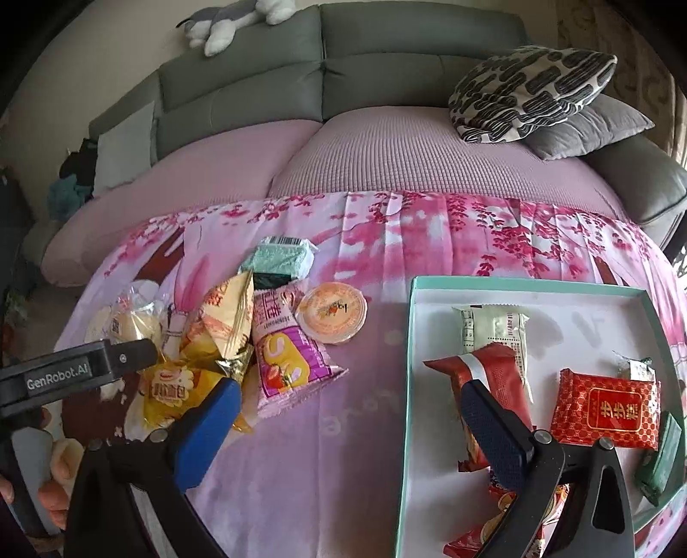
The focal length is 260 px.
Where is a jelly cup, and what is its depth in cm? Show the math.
Location: (333, 314)
Edges: (309, 335), (356, 288)
Apparent size = √((356 - 309)² + (335 - 288)²) = 66 px
True size ≈ 4.8 cm
Depth = focal length · true size / apparent size = 260 · 4.8 / 66 = 18.9 cm
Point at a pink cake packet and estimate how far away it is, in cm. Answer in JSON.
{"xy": [286, 361], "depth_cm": 16.5}
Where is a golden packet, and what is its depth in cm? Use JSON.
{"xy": [232, 318], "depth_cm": 16.3}
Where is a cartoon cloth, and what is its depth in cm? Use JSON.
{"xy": [368, 411], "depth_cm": 16.8}
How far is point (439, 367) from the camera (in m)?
0.146
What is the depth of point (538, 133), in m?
0.336
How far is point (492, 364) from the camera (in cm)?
13.2
